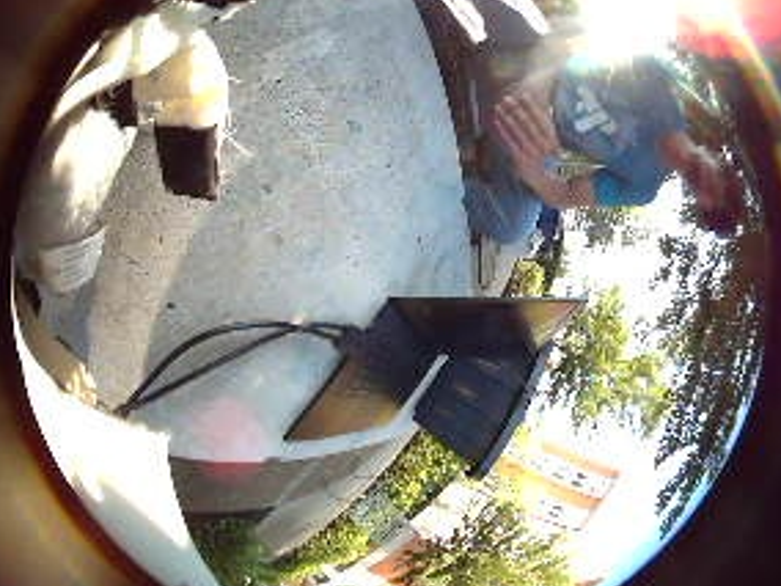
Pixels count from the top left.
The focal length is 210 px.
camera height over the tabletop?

15.8 cm

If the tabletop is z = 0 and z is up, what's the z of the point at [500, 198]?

3.3 cm

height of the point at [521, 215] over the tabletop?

9.7 cm

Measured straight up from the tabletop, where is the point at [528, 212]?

11.3 cm

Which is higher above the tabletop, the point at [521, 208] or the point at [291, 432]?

the point at [521, 208]

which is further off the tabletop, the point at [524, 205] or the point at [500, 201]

the point at [524, 205]

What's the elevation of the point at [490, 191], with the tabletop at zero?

0.0 cm

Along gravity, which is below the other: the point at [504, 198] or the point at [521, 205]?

the point at [504, 198]

